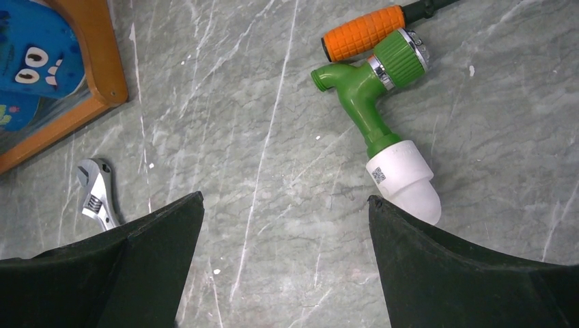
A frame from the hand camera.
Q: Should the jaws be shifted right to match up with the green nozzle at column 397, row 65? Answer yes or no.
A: yes
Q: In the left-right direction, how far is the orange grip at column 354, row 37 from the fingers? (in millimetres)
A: right by 52 mm
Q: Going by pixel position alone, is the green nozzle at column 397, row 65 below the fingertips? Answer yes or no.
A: no
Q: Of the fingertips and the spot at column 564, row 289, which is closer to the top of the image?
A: the fingertips
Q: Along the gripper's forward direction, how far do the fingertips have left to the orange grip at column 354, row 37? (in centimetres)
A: 14.2 cm
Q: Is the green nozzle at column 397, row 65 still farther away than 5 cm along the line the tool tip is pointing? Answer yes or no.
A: yes
